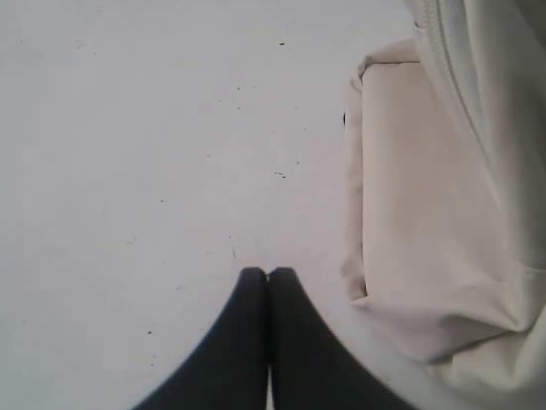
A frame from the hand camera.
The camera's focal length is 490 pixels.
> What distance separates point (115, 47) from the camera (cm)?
Depth: 43.6 cm.
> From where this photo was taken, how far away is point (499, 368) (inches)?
It's about 7.1 in away.
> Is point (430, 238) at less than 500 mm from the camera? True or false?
True.
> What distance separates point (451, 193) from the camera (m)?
About 0.243 m from the camera.
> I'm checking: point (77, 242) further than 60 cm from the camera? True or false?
False.
